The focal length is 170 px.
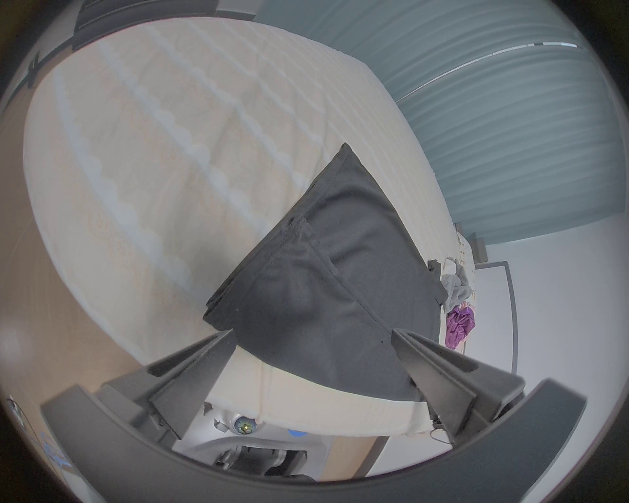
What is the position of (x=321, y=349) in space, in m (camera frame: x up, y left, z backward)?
(-0.102, -0.008, -0.162)

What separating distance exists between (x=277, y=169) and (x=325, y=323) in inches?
6.73

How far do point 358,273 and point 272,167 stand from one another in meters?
0.167

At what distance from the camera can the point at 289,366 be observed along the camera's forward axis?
140mm

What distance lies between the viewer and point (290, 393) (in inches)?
5.46

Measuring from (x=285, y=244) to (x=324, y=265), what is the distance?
0.162ft

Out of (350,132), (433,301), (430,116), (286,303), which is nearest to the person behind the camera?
(286,303)

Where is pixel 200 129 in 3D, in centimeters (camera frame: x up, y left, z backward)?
(11.2, 10.4, -11.9)

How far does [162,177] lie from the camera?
0.098 m

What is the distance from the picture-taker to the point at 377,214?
0.934ft

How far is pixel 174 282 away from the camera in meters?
0.099

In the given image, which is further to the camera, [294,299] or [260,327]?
[294,299]

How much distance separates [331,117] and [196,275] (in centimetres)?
32.7

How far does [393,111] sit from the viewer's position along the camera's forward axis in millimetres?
673

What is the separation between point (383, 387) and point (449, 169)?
1.701 m

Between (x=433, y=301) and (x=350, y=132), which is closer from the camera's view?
(x=350, y=132)

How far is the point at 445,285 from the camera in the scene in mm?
543

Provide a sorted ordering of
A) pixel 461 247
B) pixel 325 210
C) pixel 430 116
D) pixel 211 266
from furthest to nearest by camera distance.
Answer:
pixel 461 247 → pixel 430 116 → pixel 325 210 → pixel 211 266

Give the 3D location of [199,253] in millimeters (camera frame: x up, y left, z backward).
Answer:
(-2, 86, -114)

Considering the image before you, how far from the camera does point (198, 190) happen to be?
0.117 metres

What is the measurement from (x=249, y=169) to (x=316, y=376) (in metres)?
0.222

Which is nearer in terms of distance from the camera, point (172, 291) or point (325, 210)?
point (172, 291)

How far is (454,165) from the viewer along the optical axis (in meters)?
1.106
